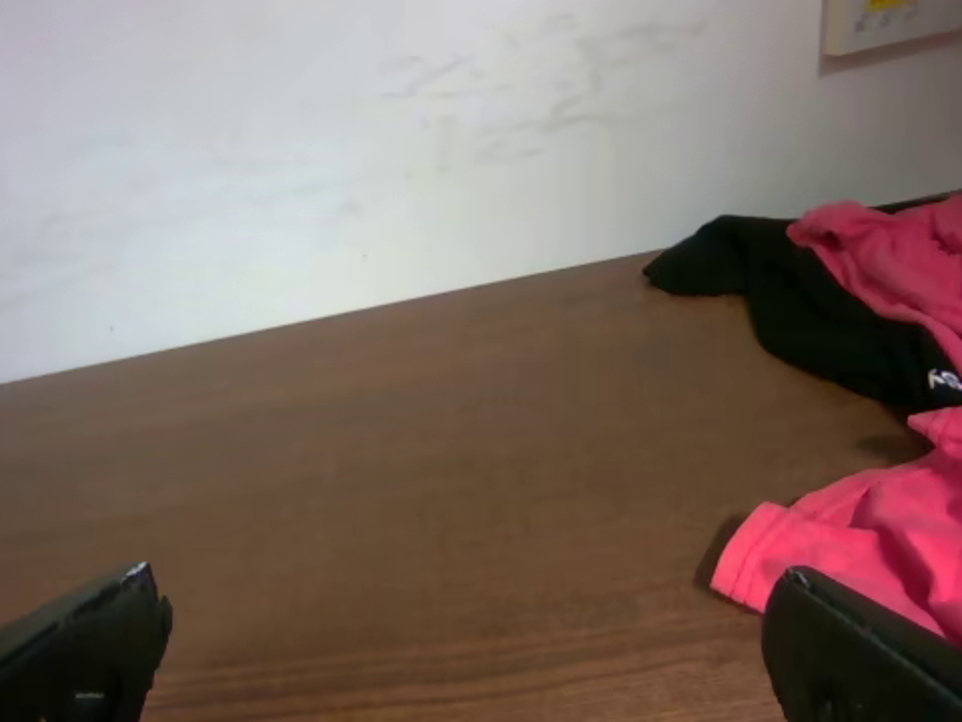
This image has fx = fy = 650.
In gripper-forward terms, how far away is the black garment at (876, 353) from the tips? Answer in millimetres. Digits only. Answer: 272
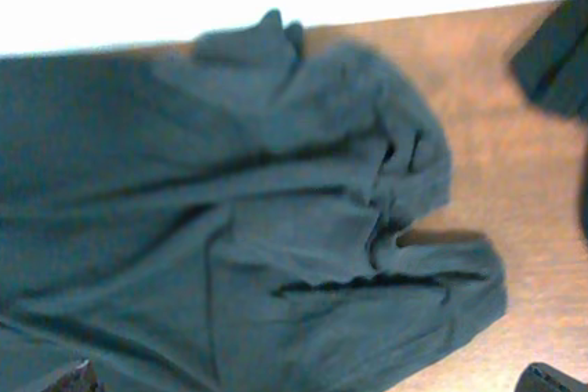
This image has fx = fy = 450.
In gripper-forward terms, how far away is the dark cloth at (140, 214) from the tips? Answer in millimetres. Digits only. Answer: 309
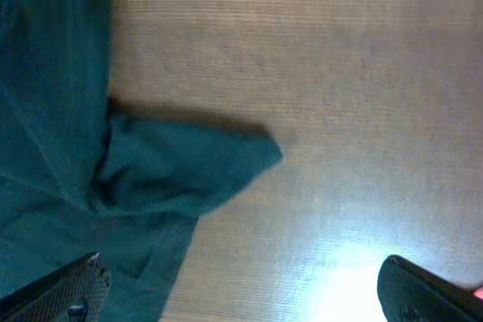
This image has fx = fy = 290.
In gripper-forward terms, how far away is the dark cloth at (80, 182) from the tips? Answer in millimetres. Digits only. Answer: 123
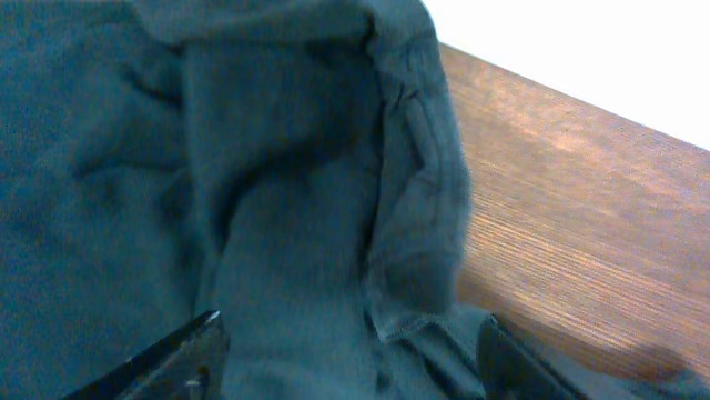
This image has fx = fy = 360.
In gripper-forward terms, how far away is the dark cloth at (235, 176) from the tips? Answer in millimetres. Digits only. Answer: 90
